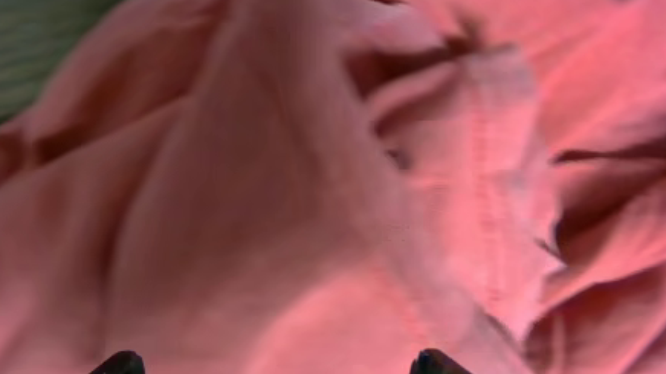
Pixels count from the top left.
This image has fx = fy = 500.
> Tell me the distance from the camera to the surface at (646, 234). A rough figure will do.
180 millimetres
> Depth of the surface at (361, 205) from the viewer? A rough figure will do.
135 millimetres
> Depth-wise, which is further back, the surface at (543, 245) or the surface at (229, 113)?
The surface at (543, 245)
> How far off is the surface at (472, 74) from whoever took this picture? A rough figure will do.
149 millimetres
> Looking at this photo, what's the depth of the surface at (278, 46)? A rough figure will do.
128 millimetres
